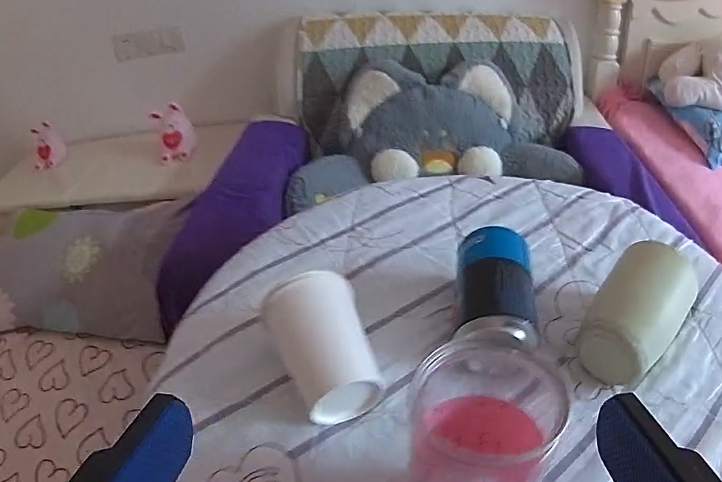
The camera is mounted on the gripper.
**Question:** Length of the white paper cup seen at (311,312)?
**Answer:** Probably 10.8 cm.

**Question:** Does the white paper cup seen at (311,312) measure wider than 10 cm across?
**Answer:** no

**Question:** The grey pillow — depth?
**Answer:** 97.0 cm or so.

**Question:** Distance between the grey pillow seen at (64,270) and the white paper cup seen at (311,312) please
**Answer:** approx 95.5 cm

